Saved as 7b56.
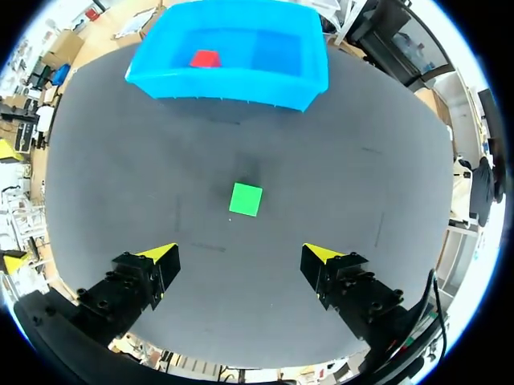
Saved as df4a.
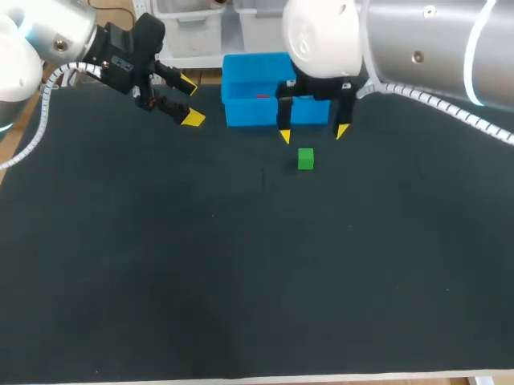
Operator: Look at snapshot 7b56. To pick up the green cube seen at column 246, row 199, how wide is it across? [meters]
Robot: For the green cube seen at column 246, row 199, the width is 0.028 m.
